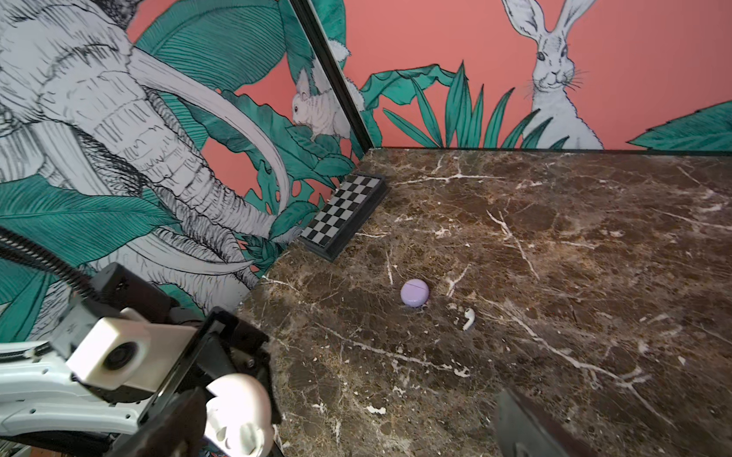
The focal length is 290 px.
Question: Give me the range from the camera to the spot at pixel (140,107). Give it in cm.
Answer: 56.8 centimeters

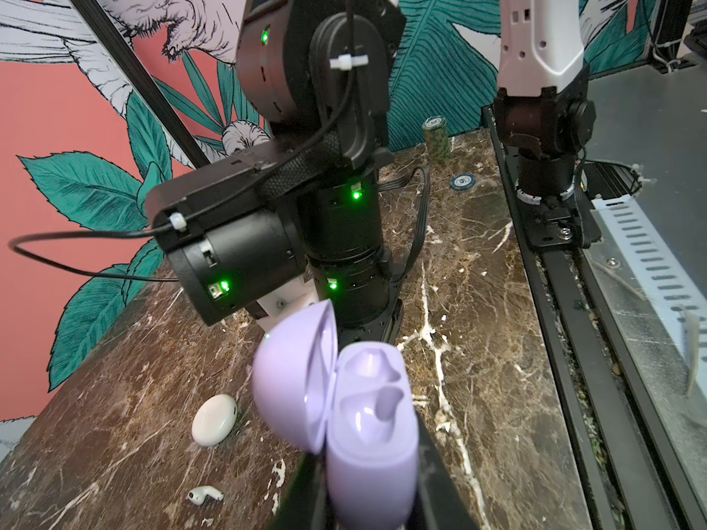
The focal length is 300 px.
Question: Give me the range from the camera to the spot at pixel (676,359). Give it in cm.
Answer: 22.8 centimeters

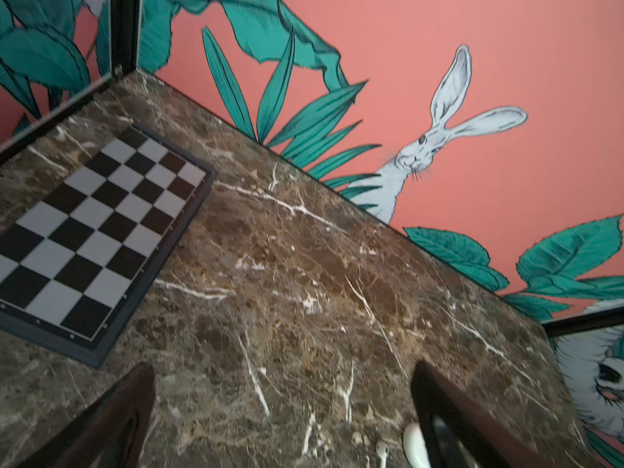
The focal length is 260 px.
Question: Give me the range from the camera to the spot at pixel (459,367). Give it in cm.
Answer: 52.1 centimeters

